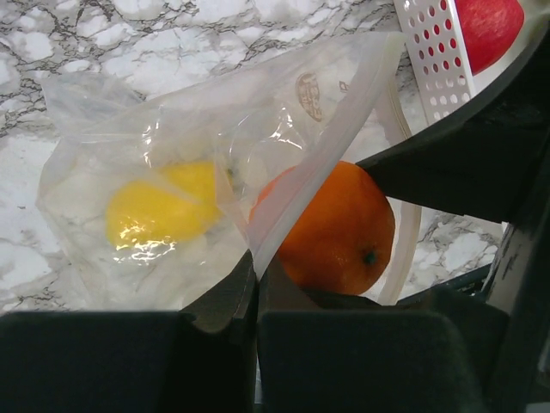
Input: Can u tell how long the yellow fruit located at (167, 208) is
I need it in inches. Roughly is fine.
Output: around 4 in
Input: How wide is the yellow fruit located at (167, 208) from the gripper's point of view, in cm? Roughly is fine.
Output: around 7 cm
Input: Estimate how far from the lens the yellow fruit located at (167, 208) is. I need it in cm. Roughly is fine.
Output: around 30 cm
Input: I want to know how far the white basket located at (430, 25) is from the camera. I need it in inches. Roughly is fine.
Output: around 11 in
